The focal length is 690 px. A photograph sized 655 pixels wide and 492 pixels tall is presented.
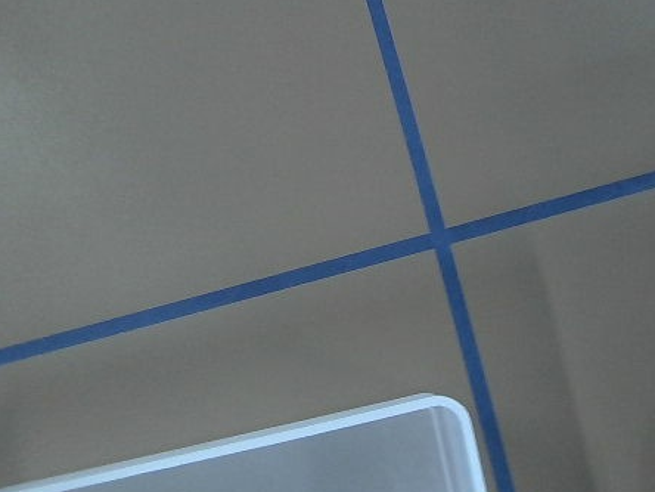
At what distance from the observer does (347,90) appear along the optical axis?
0.432 m

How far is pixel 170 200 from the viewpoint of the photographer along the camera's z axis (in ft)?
1.448

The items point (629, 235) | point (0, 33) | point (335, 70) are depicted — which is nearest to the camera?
point (629, 235)

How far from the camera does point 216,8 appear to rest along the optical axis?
44.9cm

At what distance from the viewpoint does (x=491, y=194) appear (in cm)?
41.5

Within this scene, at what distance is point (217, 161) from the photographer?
0.440 metres

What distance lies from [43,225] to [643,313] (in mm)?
375

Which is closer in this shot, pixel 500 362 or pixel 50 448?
pixel 500 362

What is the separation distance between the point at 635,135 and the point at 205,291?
11.07 inches

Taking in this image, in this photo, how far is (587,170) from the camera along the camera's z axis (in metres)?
0.408

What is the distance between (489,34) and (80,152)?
0.273 metres

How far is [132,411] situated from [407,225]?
20.2 cm

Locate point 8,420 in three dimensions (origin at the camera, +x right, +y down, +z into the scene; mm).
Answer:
(-196, 107, 442)

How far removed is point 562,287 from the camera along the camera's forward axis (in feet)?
1.326

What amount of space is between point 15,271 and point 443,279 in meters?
0.270

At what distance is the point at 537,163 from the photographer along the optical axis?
1.353 ft

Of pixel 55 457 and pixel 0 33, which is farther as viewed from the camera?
pixel 0 33

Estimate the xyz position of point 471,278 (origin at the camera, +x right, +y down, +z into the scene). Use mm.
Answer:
(87, 20, 412)

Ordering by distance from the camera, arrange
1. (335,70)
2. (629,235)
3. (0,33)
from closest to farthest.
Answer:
(629,235) < (335,70) < (0,33)

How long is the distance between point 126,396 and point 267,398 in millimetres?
88

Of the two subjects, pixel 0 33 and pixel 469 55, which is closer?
pixel 469 55

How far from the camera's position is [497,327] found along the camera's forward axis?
40.7 cm

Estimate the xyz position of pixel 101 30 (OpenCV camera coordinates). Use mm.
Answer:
(-149, -143, 458)
